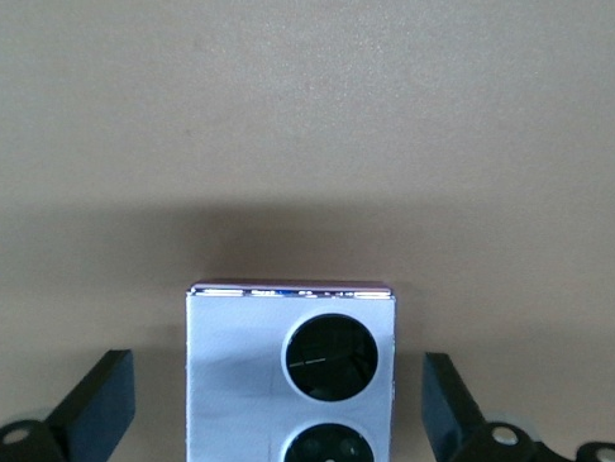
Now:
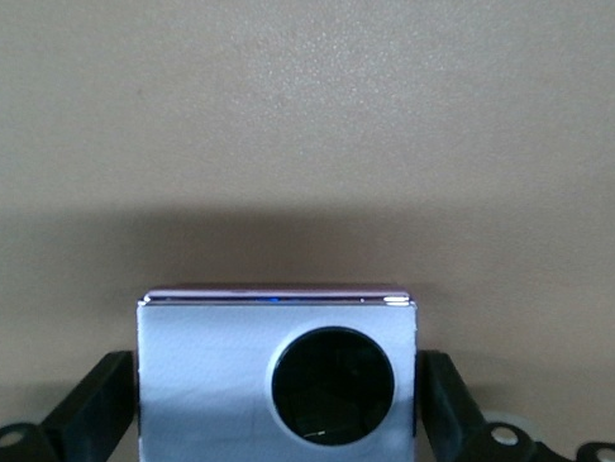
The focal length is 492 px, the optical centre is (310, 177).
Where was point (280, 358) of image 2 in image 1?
[292, 336]
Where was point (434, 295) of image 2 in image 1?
[411, 291]
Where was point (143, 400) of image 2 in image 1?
[190, 365]
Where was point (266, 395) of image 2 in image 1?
[281, 363]
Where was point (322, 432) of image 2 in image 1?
[322, 391]
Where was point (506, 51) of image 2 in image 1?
[471, 103]
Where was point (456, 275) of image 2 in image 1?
[428, 275]
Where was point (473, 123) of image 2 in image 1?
[444, 159]
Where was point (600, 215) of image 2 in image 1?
[542, 232]
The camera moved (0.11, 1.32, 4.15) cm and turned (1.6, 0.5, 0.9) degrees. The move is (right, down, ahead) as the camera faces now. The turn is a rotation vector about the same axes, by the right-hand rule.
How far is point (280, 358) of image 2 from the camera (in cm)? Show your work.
Match in image 1: (292, 336)
Lens distortion: small
Without the rotation = (292, 336) rotated by (-1.6, -0.5, -0.9) degrees = (290, 352)
Parallax in x = 290 - 280 = 10 px
Pixels from centre = 290 - 310 = -20 px
Depth = (focal length * move right - pixels from centre * move ahead) / parallax = (492 * 0.11 - (-20) * 4.15) / 10 = (54.12 - (-83)) / 10 = 137.12 / 10 = 13.7 cm
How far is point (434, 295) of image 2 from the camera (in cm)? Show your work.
Match in image 1: (411, 291)
Lens distortion: small
Without the rotation = (411, 291) rotated by (-1.6, -0.5, -0.9) degrees = (409, 304)
Parallax in x = 409 - 434 = -25 px
Pixels from centre = 409 - 310 = 99 px
Depth = (focal length * move right - pixels from centre * move ahead) / parallax = (492 * 0.11 - 99 * 4.15) / (-25) = (54.12 - 410.85) / (-25) = -356.73 / (-25) = 14.3 cm
